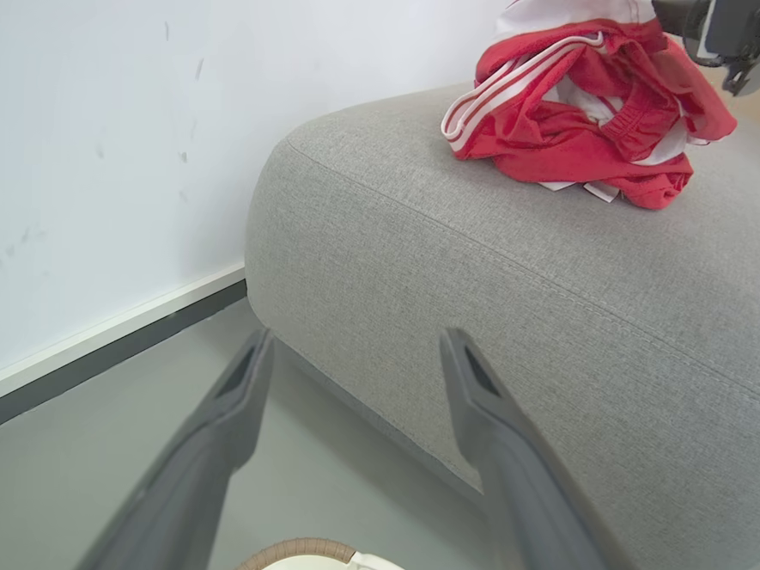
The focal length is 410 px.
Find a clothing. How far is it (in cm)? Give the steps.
Location: (592, 101)
Opposite edges: (478, 61), (732, 130)
Span in pixels = √((732 − 478)² + (130 − 61)²) = 263 px
Actual span ≈ 19.7 cm
Distance from the camera = focal length × actual span ÷ span in pixels = 410 × 19.7 ÷ 263 = 30.7 cm
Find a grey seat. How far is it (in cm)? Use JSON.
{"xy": [649, 318], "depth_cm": 28.0}
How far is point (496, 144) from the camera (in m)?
0.34
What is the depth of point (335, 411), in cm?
56.6
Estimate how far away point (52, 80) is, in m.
0.35
